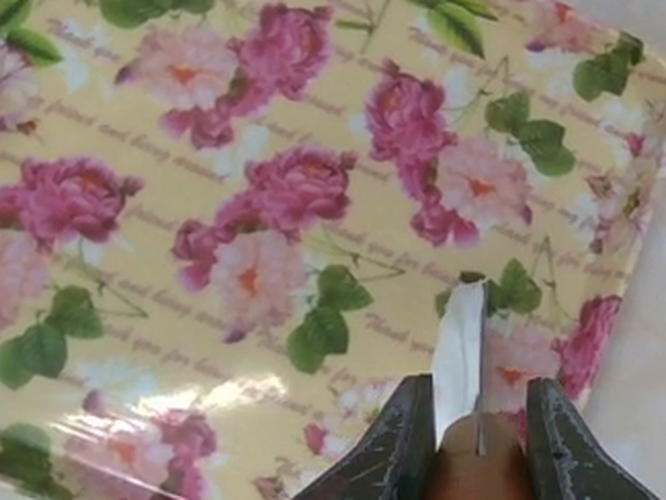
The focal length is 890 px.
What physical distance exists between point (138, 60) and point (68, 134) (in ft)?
0.108

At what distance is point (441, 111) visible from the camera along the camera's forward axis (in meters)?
0.312

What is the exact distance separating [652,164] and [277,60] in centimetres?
13.5

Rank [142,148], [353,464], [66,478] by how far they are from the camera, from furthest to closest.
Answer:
1. [142,148]
2. [66,478]
3. [353,464]

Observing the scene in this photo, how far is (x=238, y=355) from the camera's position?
0.976ft

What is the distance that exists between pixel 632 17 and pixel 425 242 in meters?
0.119

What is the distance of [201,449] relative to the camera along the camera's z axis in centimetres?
29.3

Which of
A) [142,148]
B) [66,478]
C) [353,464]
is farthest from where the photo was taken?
[142,148]

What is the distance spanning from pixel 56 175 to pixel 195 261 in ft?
0.170

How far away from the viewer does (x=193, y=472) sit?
0.292m

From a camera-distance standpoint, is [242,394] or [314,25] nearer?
[242,394]

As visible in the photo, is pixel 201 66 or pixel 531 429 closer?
pixel 531 429

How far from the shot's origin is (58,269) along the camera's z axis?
302mm

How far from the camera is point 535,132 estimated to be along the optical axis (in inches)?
12.25

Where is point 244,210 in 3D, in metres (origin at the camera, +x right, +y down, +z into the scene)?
(-0.027, -0.013, 0.305)

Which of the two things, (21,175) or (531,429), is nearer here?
(531,429)

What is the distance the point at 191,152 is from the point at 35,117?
50 millimetres

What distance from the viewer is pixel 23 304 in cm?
30.0

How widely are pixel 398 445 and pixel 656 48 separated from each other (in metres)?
0.260

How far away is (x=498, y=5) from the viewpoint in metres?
0.313

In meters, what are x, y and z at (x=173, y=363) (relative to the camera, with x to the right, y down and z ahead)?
(-0.049, 0.036, 0.297)

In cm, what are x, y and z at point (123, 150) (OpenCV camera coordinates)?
(-6.6, -3.2, 30.8)

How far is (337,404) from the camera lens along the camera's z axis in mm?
295
